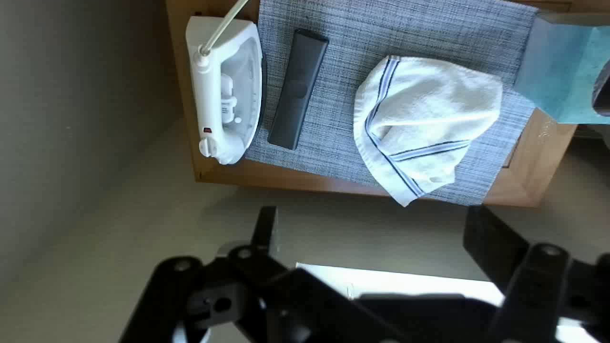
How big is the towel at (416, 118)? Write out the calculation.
True size ≈ 22.5 cm
Endpoints: (375, 178), (454, 64)
Apparent size = sqrt((454 - 375)^2 + (178 - 64)^2) = 139 px
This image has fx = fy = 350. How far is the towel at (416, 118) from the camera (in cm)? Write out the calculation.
Depth = focal length * true size / apparent size = 350 * 22.5 / 139 = 56.7 cm
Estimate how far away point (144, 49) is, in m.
0.839
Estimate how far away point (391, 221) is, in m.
0.719
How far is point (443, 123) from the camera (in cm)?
55.3
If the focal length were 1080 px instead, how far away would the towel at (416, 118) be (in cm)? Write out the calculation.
Depth = focal length * true size / apparent size = 1080 * 22.5 / 139 = 174.8 cm
